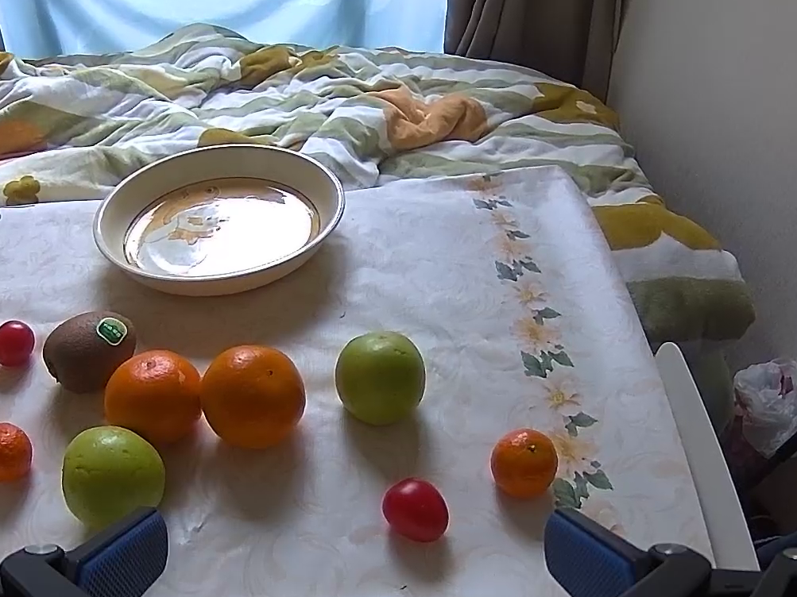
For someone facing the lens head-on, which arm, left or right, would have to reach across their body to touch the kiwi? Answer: Left.
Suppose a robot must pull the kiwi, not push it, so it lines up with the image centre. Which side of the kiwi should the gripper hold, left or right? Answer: Right.
